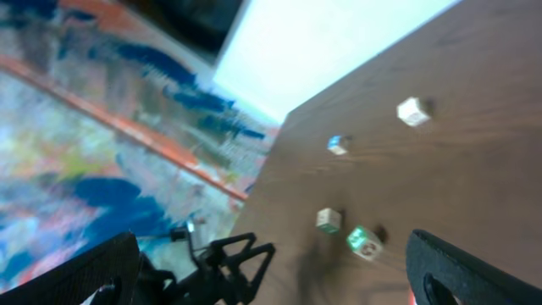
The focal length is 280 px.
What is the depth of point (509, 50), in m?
0.358
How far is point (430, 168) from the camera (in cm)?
37.0
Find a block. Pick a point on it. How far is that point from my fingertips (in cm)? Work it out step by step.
Where the fingertips would meet: pixel (267, 252), depth ≈ 9.5 cm
Block: pixel (330, 217), depth ≈ 47.1 cm
Forward = object depth - fingertip depth = 47.1 - 9.5 = 37.6 cm
Right of the fingertips ≈ 10.7 cm
Down from the fingertips ≈ 7.9 cm
Distance = √(forward² + right² + down²) = √(37.6² + 10.7² + 7.9²) = 39.9 cm
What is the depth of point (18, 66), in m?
1.004
